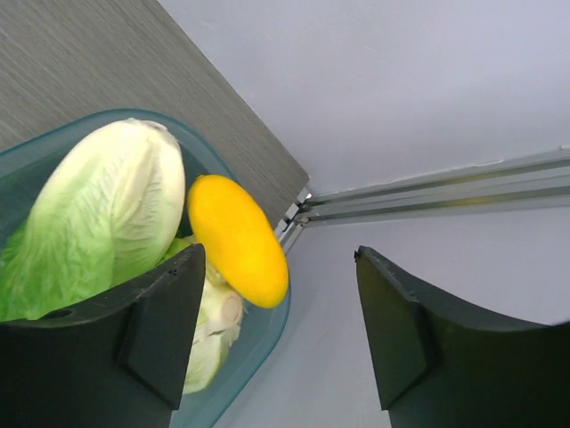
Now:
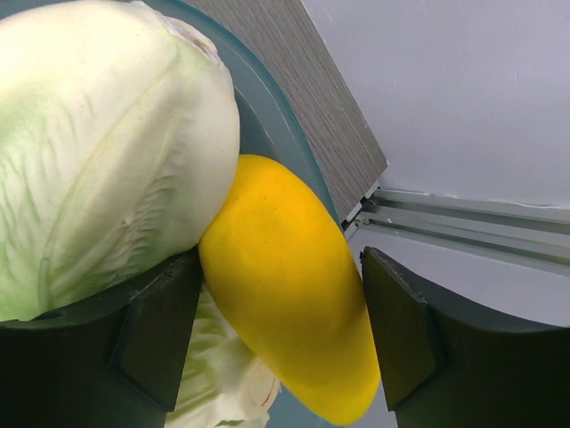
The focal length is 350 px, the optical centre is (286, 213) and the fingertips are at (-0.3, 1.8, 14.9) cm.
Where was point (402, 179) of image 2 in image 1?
[325, 185]
